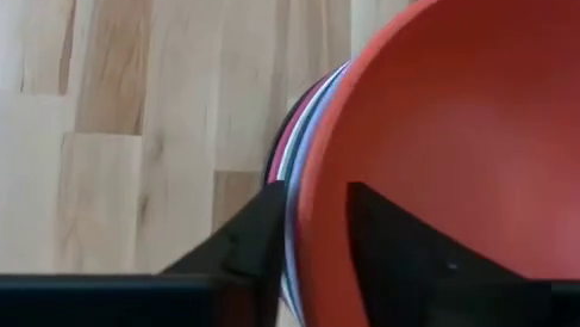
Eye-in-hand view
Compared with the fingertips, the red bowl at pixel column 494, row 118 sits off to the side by seven centimetres right.
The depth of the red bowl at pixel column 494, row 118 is fifteen centimetres.
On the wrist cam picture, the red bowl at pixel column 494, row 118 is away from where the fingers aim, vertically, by one centimetre up.
